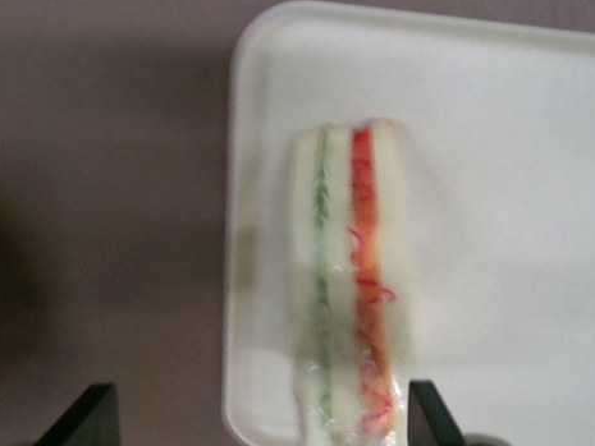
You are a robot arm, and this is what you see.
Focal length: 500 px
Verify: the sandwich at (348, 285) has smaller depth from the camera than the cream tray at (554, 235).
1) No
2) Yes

2) Yes

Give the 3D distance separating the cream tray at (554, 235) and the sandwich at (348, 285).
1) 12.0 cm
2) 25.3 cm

1) 12.0 cm

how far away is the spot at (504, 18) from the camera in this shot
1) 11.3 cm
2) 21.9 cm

2) 21.9 cm

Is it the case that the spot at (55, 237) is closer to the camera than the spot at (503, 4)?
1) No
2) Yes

1) No

